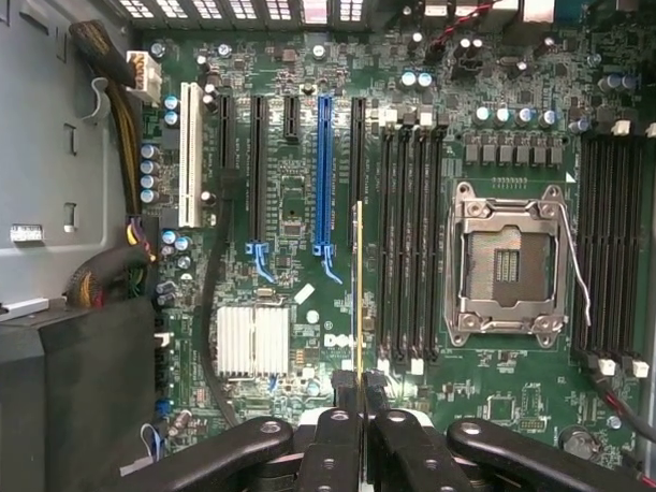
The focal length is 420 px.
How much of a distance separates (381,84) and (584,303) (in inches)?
7.31

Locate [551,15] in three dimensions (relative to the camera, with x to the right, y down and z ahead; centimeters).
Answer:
(12.3, -12.7, 23.2)

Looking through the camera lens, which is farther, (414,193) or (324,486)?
(414,193)

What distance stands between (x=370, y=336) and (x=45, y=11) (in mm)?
236

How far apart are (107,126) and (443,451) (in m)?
0.241

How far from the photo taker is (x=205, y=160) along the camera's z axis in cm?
26.5

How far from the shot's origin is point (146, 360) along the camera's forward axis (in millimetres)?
236

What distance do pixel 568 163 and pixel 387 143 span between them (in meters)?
0.114

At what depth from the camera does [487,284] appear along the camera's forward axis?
263 mm

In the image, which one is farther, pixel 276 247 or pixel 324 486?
pixel 276 247

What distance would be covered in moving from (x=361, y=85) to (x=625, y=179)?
0.175 m

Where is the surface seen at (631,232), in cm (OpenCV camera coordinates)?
(18.9, -0.8, 25.9)

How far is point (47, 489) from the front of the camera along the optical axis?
15.6cm

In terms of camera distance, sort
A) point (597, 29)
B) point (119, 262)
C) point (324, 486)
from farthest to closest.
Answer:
1. point (597, 29)
2. point (119, 262)
3. point (324, 486)

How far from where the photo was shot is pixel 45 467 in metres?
0.155

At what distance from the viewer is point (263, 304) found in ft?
0.875

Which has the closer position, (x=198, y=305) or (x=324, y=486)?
(x=324, y=486)

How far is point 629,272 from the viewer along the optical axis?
0.259 meters

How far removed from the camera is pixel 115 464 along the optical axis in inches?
8.02

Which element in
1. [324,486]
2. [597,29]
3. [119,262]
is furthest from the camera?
[597,29]

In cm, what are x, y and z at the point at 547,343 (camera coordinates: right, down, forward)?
(14.0, 6.2, 26.6)

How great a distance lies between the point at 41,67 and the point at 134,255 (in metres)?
0.092

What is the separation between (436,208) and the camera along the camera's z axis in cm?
26.2
